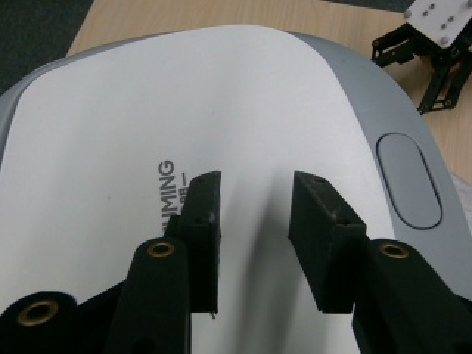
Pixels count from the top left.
### If the white lid at (137, 133) and the grey oval button at (409, 179) were both pushed leftward across the camera's view, which of the grey oval button at (409, 179) or the white lid at (137, 133) would be in the lead?
the white lid

### Which direction, right or left, would the grey oval button at (409, 179) need to go to end up on the other side of the white lid at (137, 133) as seen by the camera?
left

